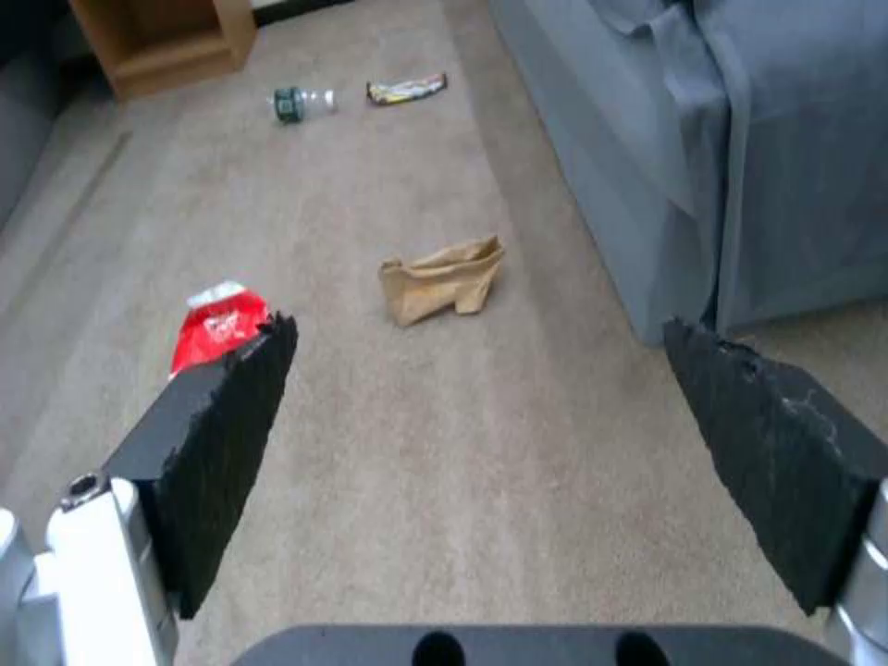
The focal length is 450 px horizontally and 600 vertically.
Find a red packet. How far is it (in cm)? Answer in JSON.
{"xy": [215, 323], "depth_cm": 68.7}
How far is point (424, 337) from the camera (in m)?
0.66
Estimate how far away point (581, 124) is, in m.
0.68
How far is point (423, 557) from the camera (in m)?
0.48
